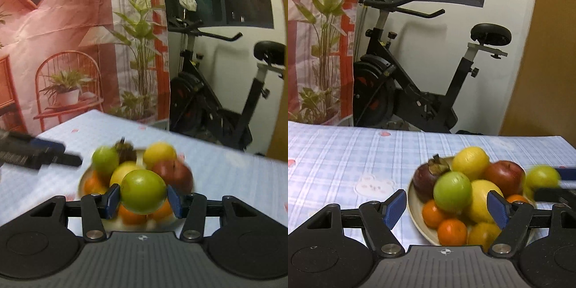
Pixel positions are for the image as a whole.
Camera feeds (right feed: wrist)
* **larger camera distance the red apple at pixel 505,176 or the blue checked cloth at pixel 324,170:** the blue checked cloth
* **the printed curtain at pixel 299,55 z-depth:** 60.8cm
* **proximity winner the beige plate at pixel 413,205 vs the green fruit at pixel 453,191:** the green fruit
